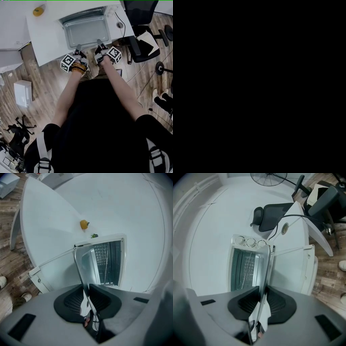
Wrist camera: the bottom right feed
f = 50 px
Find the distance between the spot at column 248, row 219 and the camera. 0.68 meters
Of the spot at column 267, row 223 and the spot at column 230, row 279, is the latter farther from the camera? No
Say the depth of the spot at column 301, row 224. 0.12 meters
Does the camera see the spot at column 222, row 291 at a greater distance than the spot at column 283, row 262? Yes
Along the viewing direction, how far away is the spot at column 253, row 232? 0.68 meters
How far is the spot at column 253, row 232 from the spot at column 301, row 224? 0.66 meters
